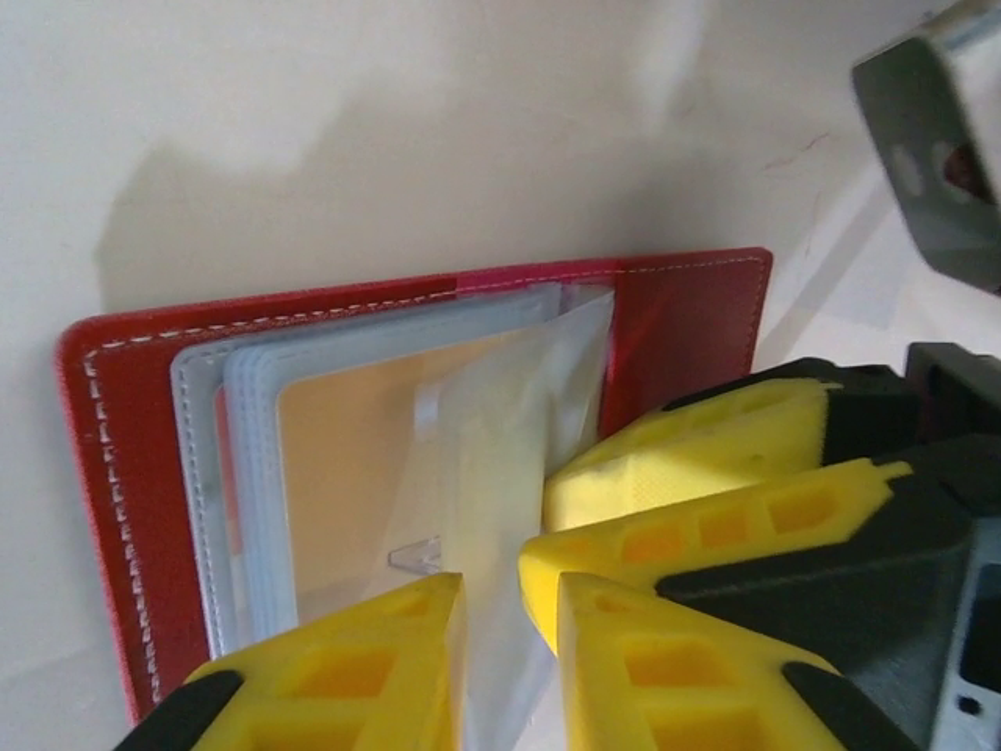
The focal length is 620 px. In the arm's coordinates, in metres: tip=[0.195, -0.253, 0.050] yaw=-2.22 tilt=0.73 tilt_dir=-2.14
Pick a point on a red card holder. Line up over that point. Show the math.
Red card holder: at (685, 305)
Going straight down, the gripper lands at: (418, 529)
Offset right in the picture ≈ 0.081 m
Offset up in the picture ≈ 0.025 m
Picture right, in the arm's axes = (cos(yaw), sin(yaw)) = (cos(-2.22), sin(-2.22)) = (-0.605, -0.797)
Picture up, in the arm's axes = (-sin(yaw), cos(yaw)) = (0.797, -0.605)
Move = offset right * picture right + offset up * picture up = 0.081 * (-0.605, -0.797) + 0.025 * (0.797, -0.605) = (-0.029, -0.080) m
Goal = tip + move = (0.195, -0.253) + (-0.029, -0.080) = (0.166, -0.333) m
Length of the move = sqrt((-0.029)^2 + (-0.080)^2) = 0.085 m
Lined up before moving (within 0.02 m)? 0.085 >= 0.02, so no
